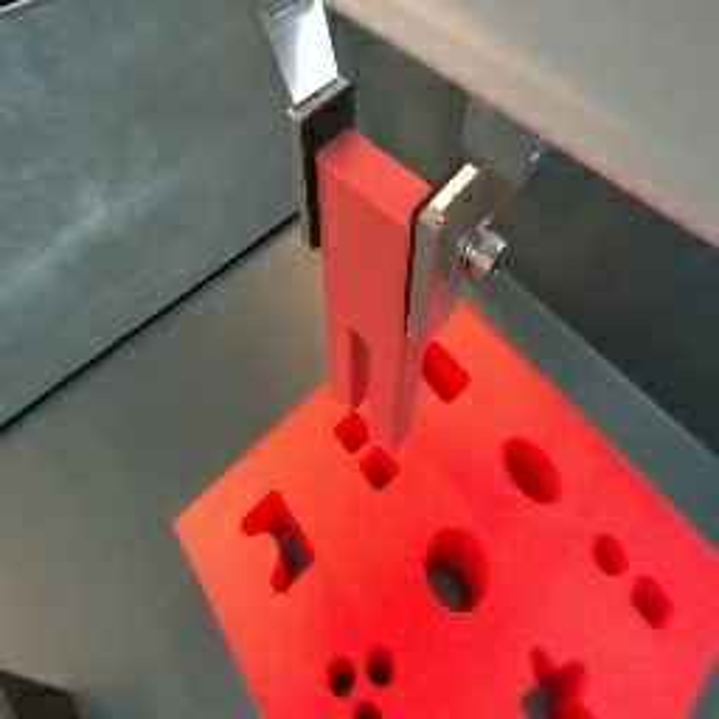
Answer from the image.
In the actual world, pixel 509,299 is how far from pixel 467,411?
Straight line: 145 millimeters.
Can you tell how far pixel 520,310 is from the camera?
391 millimeters or so.
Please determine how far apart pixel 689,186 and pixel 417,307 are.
Estimated: 69 millimeters.
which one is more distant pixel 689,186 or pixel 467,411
Pixel 467,411 is the farther one.
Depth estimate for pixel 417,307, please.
About 123 millimeters from the camera.
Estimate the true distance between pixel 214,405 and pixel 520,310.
~271 millimeters
